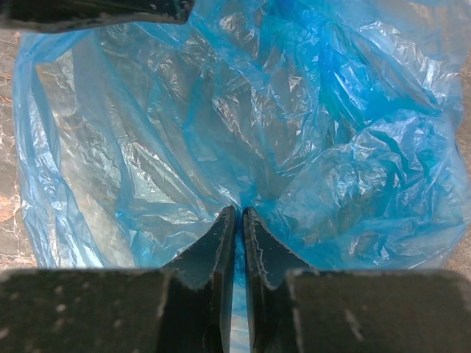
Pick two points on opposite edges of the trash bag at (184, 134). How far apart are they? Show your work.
True span ≈ 24.1 cm
Edge pixels: (15, 134), (454, 134)
Span in the image = 454 − 15 = 439 px
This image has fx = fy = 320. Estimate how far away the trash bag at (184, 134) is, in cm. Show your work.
Distance = focal length × true span / span in the image = 320 × 24.1 / 439 = 17.6 cm
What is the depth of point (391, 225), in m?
0.159
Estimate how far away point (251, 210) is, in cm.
13.5
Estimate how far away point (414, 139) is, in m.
0.155
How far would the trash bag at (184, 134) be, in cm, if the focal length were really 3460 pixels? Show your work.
Distance = focal length × true span / span in the image = 3460 × 24.1 / 439 = 189.9 cm
